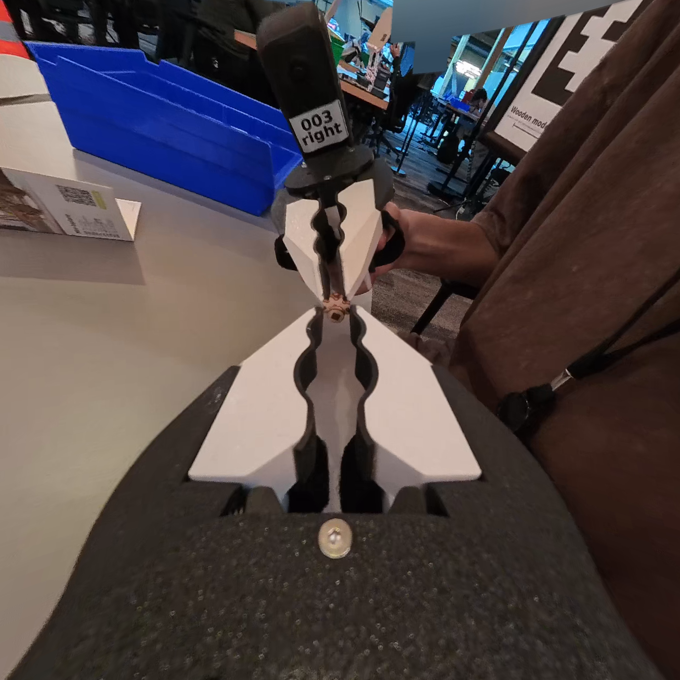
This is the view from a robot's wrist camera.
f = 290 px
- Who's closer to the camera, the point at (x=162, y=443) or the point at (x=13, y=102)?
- The point at (x=162, y=443).
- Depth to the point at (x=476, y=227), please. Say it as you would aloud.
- Three hundred eighty-eight millimetres.
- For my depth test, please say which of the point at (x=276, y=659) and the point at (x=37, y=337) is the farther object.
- The point at (x=37, y=337).
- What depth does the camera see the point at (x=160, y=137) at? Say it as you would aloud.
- Three hundred sixty-eight millimetres.
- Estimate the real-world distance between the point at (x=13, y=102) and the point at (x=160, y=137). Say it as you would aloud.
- Two hundred seventy-nine millimetres.
